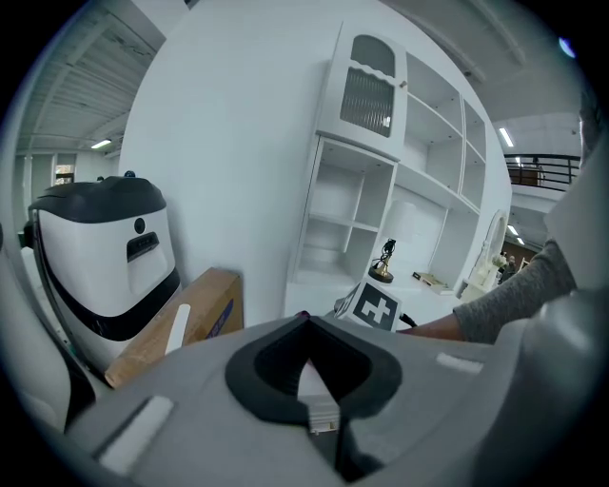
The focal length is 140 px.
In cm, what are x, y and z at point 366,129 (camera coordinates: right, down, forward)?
(18.7, -36.0, 35.8)

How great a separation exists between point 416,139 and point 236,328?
1.427 meters

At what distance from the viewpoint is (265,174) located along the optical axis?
2.009 feet

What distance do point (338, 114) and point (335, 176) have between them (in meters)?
0.306

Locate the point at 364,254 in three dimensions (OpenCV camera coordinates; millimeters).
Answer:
(232, 38, 551)

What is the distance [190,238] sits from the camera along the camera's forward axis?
0.668 meters

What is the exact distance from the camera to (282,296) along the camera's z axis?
31.99 inches

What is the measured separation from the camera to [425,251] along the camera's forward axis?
2.694 ft

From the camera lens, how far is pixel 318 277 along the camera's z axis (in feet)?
1.882

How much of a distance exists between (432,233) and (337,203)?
716 millimetres

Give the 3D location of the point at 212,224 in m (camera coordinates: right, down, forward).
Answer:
(-0.485, -0.103, 0.661)

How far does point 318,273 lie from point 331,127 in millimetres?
531

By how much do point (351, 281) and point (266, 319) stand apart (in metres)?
0.617

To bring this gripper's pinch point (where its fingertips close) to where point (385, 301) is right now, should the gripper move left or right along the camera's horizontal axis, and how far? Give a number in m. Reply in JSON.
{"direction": "right", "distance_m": 0.093}

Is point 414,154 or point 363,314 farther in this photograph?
point 414,154

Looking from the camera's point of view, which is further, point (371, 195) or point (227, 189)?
point (227, 189)

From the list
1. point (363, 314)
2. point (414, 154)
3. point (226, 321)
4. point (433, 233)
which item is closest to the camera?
point (363, 314)

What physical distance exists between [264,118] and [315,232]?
2.006 feet

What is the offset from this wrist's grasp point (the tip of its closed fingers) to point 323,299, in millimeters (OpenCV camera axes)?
(45, 126, 347)

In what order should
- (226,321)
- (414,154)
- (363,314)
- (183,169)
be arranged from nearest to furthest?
(363,314) → (226,321) → (183,169) → (414,154)

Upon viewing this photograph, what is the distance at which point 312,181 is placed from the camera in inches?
16.26

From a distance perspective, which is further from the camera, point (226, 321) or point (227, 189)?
point (227, 189)

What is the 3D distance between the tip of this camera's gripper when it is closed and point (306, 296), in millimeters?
363

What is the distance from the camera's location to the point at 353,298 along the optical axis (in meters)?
0.162

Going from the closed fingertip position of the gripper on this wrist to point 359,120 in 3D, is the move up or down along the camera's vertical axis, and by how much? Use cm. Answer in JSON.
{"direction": "up", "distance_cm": 44.2}

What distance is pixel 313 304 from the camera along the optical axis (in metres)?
0.421

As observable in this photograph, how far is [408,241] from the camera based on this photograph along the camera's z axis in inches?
22.22
